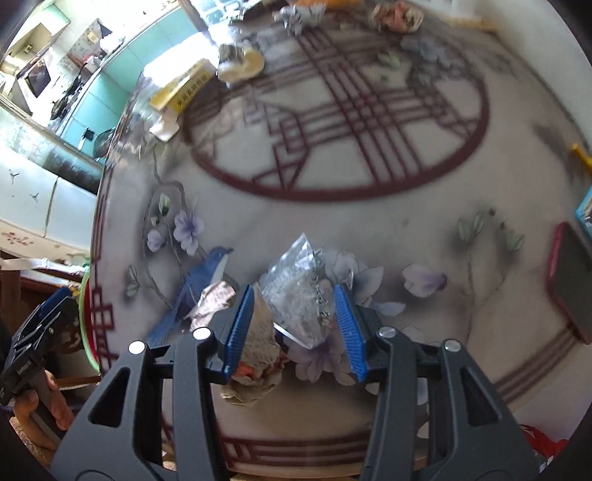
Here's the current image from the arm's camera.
please estimate depth for the spot at (239, 137)
Give it in centimeters. Roughly is fine.
Answer: 23cm
Depth of the spot at (450, 249) from the viewer, in centimeters? Roughly is fine.
Answer: 15cm
From the camera's point of view, is the spot at (124, 148) or the spot at (162, 352) farther away?
Answer: the spot at (124, 148)
Tell me how far into the scene the spot at (131, 74) sits, measured from the camera. Give it in centimeters. Roughly is fine.
Answer: 160cm
How do the spot at (480, 301) and the spot at (282, 96) compare, which is closer to the camera?
Answer: the spot at (480, 301)
What is the distance between the spot at (450, 249) and the spot at (239, 137), measured point to point, in centimeters? Roughly is fine.
Answer: 23cm
The spot at (131, 74) to the spot at (162, 352), how far, in centimeters? Roughly is fine.
Answer: 301cm
Q: distance between the spot at (124, 148) and the spot at (282, 96), in centimeters? Roughly is fine.
Answer: 31cm
